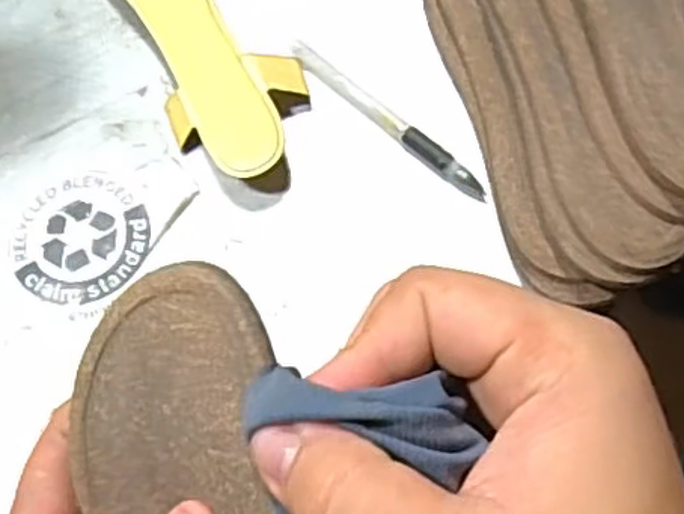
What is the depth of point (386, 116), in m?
0.434
